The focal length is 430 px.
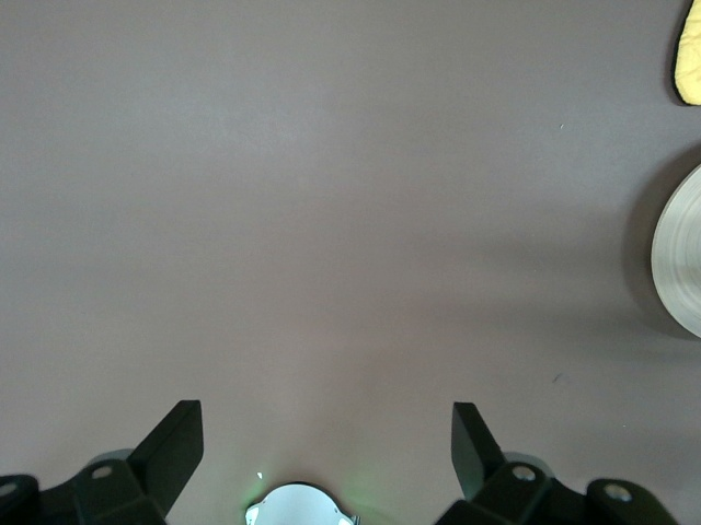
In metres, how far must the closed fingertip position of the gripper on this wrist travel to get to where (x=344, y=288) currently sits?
0.487

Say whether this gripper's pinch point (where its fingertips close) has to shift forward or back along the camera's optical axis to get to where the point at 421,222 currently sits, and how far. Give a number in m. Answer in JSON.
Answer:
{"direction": "forward", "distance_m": 0.457}

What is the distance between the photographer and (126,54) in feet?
1.956

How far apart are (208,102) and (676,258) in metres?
0.703

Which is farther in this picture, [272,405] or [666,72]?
[272,405]

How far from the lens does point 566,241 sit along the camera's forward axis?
2.020ft

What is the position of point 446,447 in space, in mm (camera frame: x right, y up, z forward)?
(153, -299, 699)

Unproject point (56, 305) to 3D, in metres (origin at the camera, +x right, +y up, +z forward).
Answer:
(-0.485, -0.063, 0.686)

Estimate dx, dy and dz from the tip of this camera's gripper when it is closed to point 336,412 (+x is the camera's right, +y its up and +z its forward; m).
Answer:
(-0.018, -0.178, 0.533)

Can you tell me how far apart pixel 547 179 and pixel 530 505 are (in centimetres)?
58.5

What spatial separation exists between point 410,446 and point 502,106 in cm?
54.5

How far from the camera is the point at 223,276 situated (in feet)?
2.159

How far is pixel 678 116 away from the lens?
57.1 cm

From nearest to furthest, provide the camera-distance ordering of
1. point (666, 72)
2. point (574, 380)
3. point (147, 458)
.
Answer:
point (147, 458) < point (666, 72) < point (574, 380)

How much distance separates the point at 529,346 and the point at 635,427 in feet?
0.734

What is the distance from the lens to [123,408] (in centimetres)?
72.0

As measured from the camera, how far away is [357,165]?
0.609 meters

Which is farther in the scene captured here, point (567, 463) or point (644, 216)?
point (567, 463)

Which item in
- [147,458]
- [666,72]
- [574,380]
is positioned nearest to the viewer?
[147,458]

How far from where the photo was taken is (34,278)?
0.678 metres

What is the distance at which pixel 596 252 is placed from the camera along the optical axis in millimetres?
617

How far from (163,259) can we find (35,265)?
21.4cm

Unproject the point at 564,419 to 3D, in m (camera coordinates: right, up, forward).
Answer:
(0.338, -0.245, 0.676)

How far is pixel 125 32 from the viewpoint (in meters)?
0.590

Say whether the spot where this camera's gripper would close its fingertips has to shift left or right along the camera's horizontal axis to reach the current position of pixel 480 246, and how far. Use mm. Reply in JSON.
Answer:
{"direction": "right", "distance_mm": 196}

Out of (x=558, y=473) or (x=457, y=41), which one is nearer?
(x=457, y=41)

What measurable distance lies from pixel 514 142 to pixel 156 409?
2.326ft
